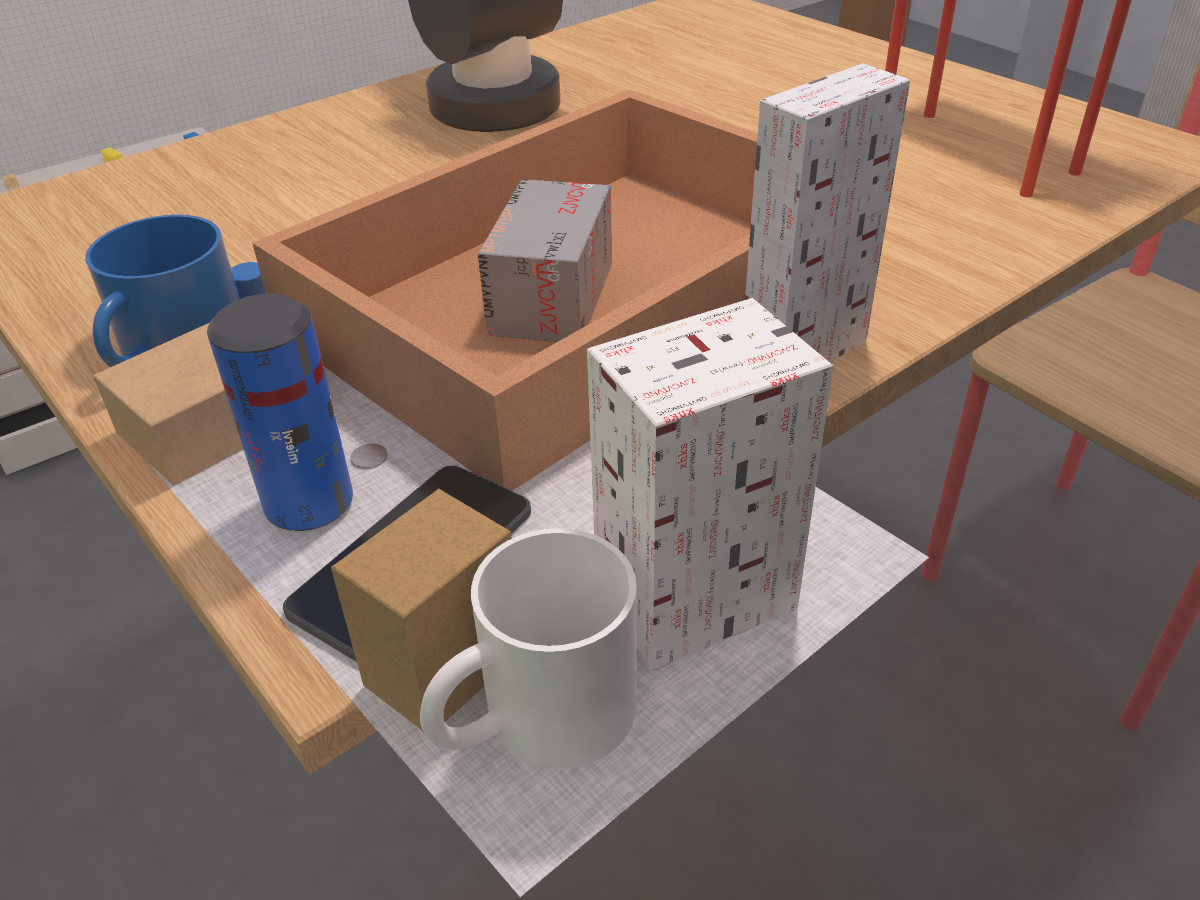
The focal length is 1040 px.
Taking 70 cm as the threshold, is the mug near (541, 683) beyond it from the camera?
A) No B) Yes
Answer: A)
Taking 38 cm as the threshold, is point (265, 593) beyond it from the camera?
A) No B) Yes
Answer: B)
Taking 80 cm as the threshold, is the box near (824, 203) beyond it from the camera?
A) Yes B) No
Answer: B)
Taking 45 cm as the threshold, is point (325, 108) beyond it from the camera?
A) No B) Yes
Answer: B)
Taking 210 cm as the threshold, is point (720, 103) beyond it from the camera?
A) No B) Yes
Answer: A)
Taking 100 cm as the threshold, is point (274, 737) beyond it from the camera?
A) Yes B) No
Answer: A)
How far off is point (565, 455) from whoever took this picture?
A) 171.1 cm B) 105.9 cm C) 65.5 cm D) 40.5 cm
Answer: C)
